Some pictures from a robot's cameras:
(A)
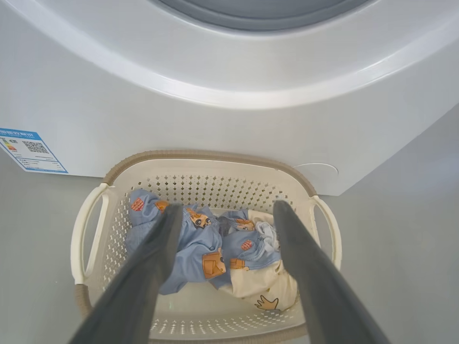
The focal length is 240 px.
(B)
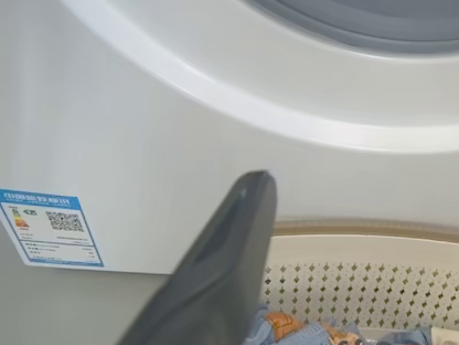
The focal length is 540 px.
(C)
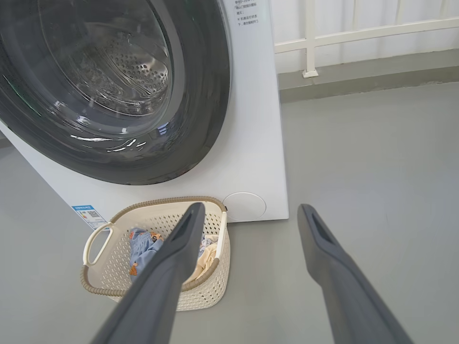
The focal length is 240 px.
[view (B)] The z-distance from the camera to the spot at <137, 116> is 0.398 meters.
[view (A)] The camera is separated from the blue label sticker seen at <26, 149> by 0.325 meters.
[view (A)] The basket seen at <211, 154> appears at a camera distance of 0.342 meters.
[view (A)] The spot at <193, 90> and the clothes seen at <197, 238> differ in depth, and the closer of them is the spot at <193, 90>.
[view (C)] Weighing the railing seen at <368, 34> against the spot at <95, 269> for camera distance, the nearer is the spot at <95, 269>.
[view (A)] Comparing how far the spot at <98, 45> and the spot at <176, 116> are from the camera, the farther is the spot at <176, 116>.
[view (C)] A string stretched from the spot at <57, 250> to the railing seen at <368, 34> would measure 1.408 meters.
